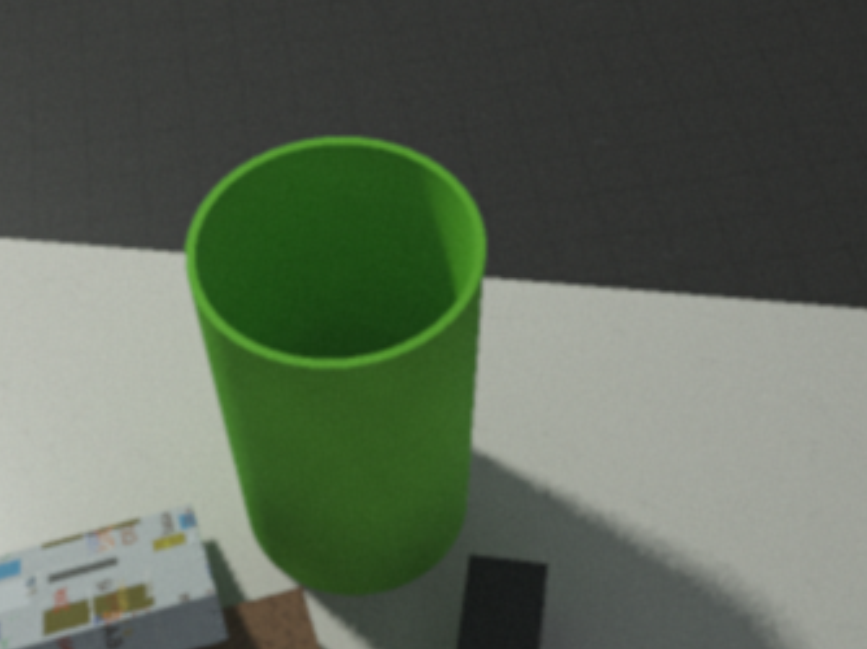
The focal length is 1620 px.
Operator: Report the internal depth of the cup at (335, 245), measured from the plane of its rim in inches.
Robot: 5.8 inches
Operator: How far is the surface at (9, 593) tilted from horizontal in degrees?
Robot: 37 deg
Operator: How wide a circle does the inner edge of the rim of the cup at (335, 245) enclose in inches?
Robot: 3.5 inches
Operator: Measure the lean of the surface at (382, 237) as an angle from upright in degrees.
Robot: 2 deg
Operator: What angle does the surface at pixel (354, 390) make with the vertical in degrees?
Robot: 2 deg
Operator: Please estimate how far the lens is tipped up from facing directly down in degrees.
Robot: 37 deg
